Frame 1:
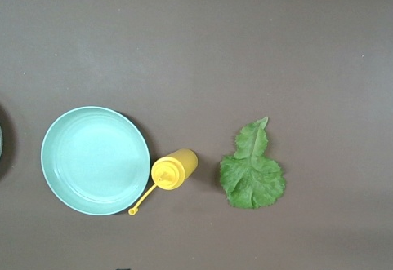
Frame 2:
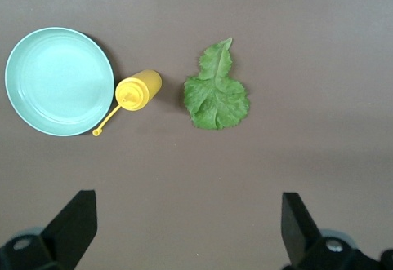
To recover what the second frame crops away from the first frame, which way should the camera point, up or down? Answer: Up
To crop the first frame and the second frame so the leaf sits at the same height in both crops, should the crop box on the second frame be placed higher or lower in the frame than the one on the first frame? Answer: Higher
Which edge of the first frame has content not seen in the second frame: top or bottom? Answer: Top
